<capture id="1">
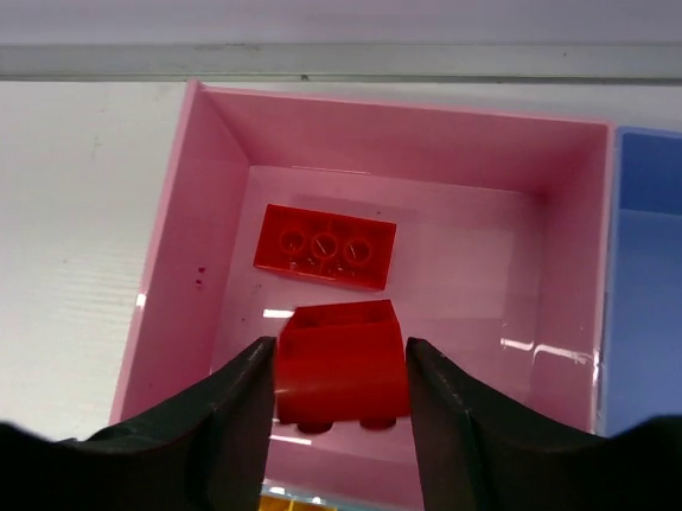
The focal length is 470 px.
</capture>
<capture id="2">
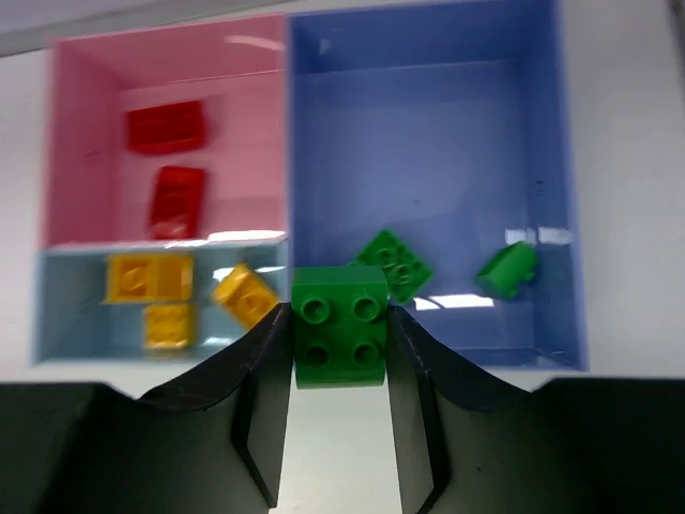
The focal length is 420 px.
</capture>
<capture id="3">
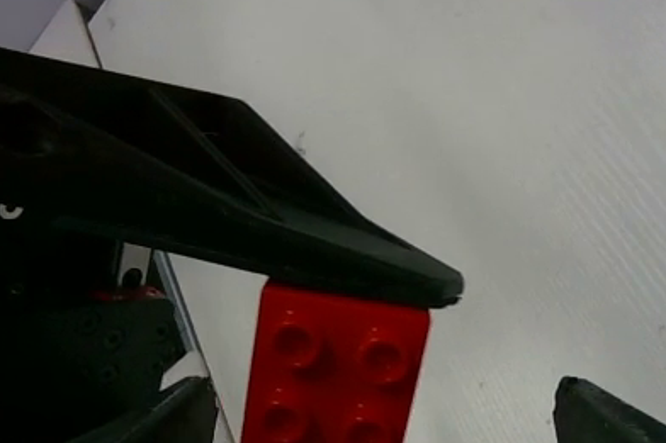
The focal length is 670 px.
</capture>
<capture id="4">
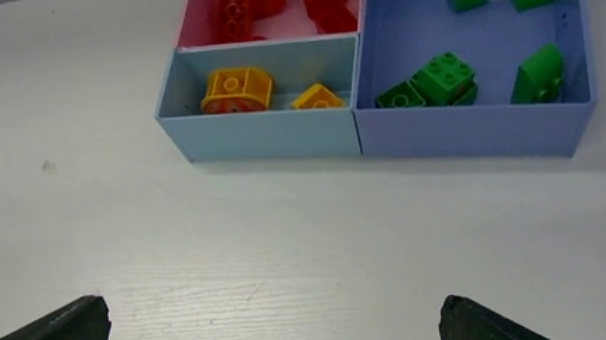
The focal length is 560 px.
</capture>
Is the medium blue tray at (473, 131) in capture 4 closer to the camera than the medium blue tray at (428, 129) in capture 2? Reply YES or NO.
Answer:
NO
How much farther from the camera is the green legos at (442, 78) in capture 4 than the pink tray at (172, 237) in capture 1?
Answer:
0.252 meters
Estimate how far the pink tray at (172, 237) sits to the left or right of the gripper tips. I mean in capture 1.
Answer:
0.067 meters left
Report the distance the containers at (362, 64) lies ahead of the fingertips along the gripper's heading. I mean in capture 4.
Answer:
0.310 meters
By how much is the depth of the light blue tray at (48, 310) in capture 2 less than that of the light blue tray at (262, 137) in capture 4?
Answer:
0.198 meters
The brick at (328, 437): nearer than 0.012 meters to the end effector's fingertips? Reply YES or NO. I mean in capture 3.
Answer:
NO
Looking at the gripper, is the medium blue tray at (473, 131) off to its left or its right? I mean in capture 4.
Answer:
Right
